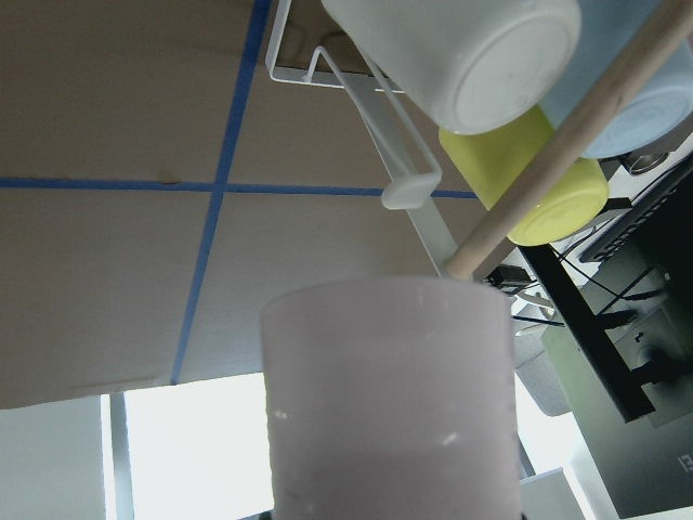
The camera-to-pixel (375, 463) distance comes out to 97 mm.
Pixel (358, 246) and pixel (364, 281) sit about 436 mm from each other.
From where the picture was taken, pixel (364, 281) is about 101 mm away.
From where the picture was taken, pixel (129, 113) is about 321 mm away.
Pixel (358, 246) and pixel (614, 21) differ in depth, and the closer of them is pixel (614, 21).
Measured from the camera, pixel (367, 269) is 584 mm away.
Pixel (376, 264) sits 583 mm from the camera.
